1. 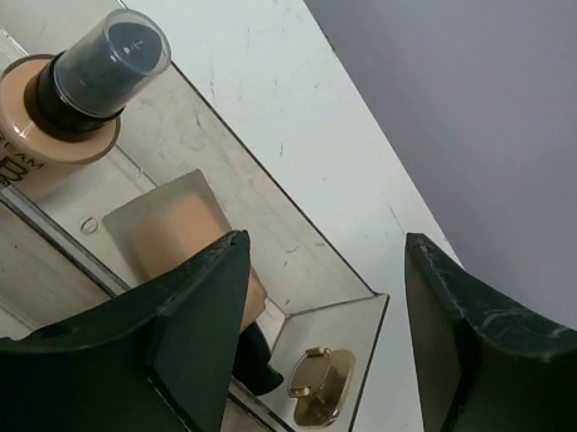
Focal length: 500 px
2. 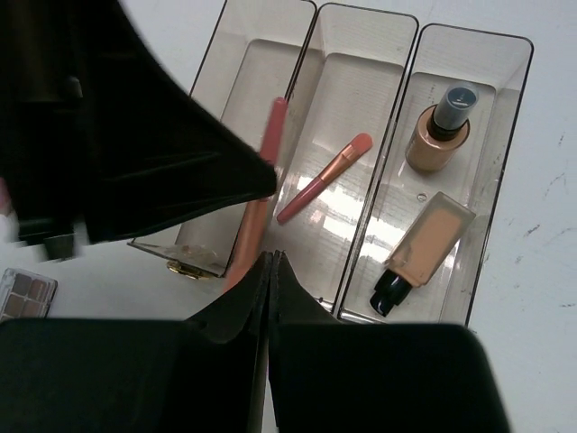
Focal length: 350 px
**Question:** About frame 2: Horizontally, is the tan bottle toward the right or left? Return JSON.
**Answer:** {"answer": "right"}

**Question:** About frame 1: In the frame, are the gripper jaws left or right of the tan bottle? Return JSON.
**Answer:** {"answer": "right"}

